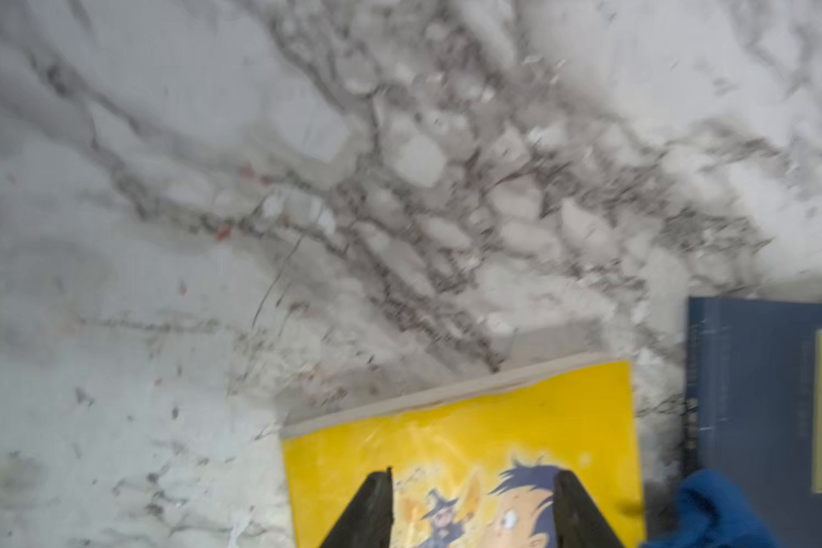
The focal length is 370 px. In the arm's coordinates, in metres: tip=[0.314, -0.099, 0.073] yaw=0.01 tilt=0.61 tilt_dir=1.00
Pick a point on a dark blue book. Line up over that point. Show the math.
Dark blue book: pixel (782, 362)
Going straight down, the gripper lands at: (418, 421)
Error right in the picture ≈ 0.213 m
Error up in the picture ≈ 0.008 m
Picture right, in the arm's axes = (cos(yaw), sin(yaw)) = (cos(0.01), sin(0.01)) = (1.000, 0.010)
Picture up, in the arm's axes = (-sin(yaw), cos(yaw)) = (-0.010, 1.000)
Move = error right · picture right + error up · picture up = 0.213 · (1.000, 0.010) + 0.008 · (-0.010, 1.000) = (0.213, 0.010) m
Target = tip + move = (0.314, -0.099) + (0.213, 0.010) = (0.527, -0.089) m
Distance to move = √(0.213² + 0.010²) = 0.213 m
Lined up to begin with (within 0.02 m)? 0.213 ≥ 0.02, so no
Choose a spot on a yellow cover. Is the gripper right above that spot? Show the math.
Yellow cover: pixel (476, 456)
Going straight down, the gripper lands at: (418, 421)
Error right in the picture ≈ 0.023 m
Error up in the picture ≈ -0.014 m
Picture right, in the arm's axes = (cos(yaw), sin(yaw)) = (cos(0.01), sin(0.01)) = (1.000, 0.010)
Picture up, in the arm's axes = (-sin(yaw), cos(yaw)) = (-0.010, 1.000)
Move = error right · picture right + error up · picture up = 0.023 · (1.000, 0.010) + (-0.014) · (-0.010, 1.000) = (0.023, -0.014) m
Target = tip + move = (0.314, -0.099) + (0.023, -0.014) = (0.337, -0.113) m
Distance to move = √(0.023² + (-0.014)²) = 0.027 m
Lined up (within 0.02 m)? 0.027 ≥ 0.02, so no
